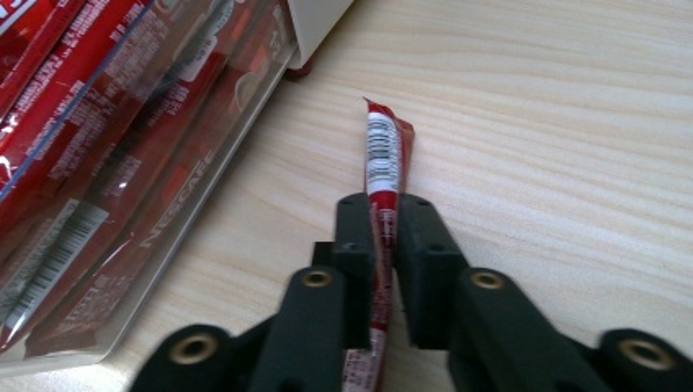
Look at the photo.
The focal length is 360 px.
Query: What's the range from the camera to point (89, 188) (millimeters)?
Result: Close to 89 mm.
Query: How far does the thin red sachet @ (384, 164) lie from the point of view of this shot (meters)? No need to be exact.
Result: 0.11 m.
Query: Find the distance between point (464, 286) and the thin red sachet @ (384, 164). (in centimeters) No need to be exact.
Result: Straight line: 5 cm.
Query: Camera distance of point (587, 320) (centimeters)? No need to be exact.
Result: 11 cm, roughly.
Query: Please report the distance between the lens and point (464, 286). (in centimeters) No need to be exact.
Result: About 7 cm.
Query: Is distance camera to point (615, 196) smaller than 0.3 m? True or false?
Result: true
